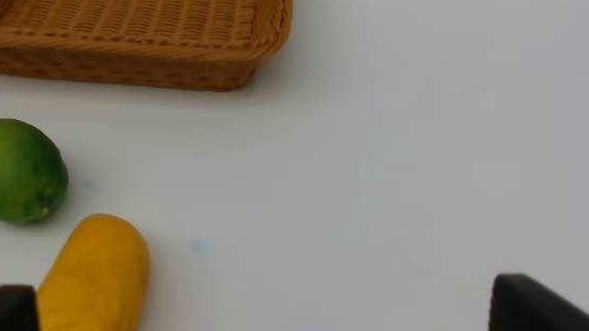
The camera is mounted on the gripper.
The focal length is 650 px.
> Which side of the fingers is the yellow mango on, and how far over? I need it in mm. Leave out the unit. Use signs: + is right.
-83
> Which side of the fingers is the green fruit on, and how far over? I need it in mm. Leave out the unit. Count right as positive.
-145
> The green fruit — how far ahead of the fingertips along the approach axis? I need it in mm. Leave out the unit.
290
